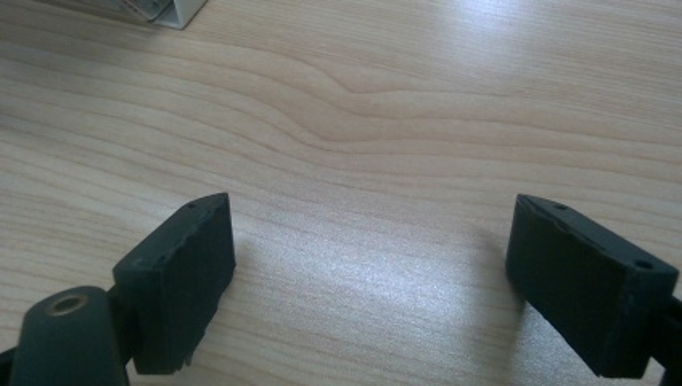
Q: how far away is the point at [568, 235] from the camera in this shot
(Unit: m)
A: About 0.071 metres.
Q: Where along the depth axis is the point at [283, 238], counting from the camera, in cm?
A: Around 11.0 centimetres.
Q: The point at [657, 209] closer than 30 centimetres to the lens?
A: Yes
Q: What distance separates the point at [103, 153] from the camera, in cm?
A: 12.4 centimetres.
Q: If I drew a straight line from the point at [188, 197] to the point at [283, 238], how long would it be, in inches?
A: I get 1.4 inches.
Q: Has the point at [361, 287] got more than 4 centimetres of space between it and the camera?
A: Yes
